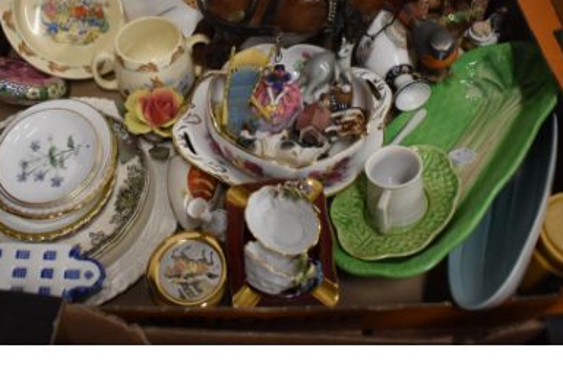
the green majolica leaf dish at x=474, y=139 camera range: 96.0 cm
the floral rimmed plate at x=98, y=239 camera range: 89.6 cm
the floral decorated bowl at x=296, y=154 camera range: 89.5 cm
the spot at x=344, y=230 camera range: 90.9 cm
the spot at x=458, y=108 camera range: 98.5 cm
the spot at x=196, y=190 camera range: 91.3 cm
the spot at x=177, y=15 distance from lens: 102.8 cm
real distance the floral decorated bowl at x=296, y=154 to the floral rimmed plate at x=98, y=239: 20.9 cm
